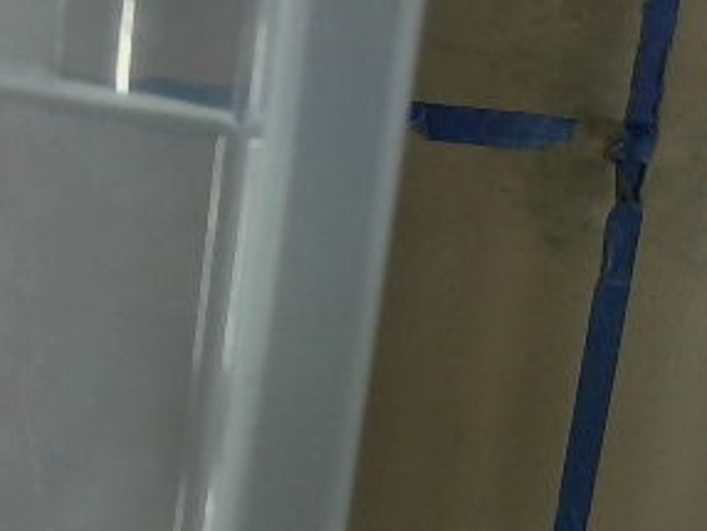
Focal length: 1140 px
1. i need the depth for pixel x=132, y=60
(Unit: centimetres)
about 30.1 centimetres
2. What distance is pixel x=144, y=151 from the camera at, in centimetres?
about 30.9 centimetres
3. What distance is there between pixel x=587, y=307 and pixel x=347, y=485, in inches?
about 3.4 inches
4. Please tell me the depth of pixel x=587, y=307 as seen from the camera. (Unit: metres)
about 0.320 metres
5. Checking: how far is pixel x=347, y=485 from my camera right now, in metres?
about 0.337 metres
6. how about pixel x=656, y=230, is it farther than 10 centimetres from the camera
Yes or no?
yes
